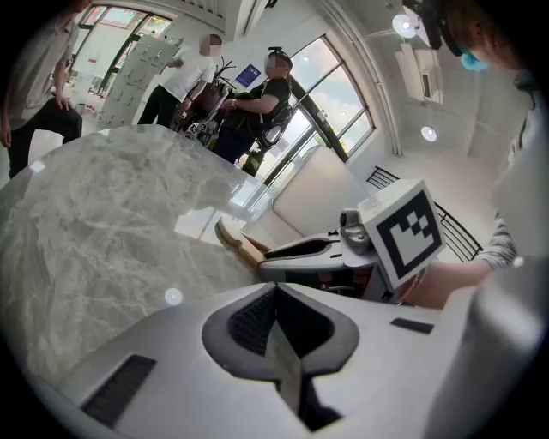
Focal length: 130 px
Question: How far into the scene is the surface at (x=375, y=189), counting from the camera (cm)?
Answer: 424 centimetres

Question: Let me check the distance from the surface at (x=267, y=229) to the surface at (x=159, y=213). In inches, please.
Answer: 8 inches

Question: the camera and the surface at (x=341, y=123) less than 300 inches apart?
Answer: Yes

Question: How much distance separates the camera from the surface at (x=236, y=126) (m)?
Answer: 0.75 metres

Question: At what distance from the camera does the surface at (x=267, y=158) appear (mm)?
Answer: 3423 millimetres

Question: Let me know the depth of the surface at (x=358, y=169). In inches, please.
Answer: 169 inches

